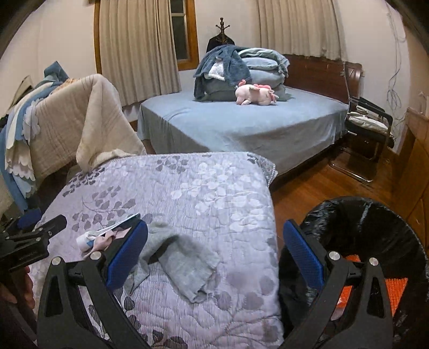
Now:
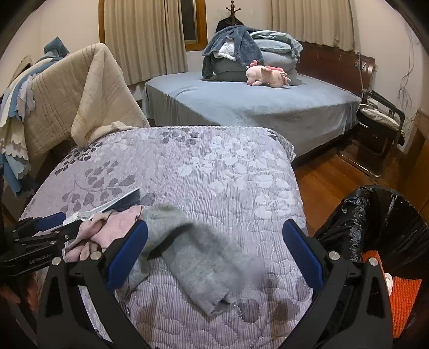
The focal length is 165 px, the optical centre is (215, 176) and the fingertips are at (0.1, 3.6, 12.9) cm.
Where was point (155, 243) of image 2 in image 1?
[153, 250]
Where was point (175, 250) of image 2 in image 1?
[167, 255]
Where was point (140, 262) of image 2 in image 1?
[142, 265]
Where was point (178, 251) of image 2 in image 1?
[169, 256]
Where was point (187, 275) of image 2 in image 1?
[176, 273]
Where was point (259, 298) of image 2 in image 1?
[231, 291]
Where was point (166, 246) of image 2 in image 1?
[161, 253]
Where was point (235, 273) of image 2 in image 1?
[209, 270]
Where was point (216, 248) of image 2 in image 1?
[195, 252]
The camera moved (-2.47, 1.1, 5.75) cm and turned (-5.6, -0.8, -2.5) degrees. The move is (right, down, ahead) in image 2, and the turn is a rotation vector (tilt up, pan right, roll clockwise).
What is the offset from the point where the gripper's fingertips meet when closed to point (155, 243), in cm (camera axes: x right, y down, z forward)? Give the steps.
Match in image 1: (153, 250)
Lens distortion: too large to triangulate
Estimated depth ~ 12.9 cm
Right of the camera ~ -5.2 cm
Down from the camera ~ 5.9 cm
From the fingertips = (right, down, depth) - fingertips = (-5.2, 5.9, 12.9) - (0.1, 3.6, 12.9) = (-5.3, 2.3, 0.0) cm
Between the fingers? no
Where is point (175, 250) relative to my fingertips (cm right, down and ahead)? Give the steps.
Match in image 1: (167, 255)
Lens distortion: too large to triangulate
Estimated depth ~ 13.4 cm
Right of the camera ~ -3.6 cm
Down from the camera ~ 6.7 cm
From the fingertips = (right, down, depth) - fingertips = (-3.6, 6.7, 13.4) - (0.1, 3.6, 12.9) = (-3.7, 3.1, 0.5) cm
Between the fingers? no
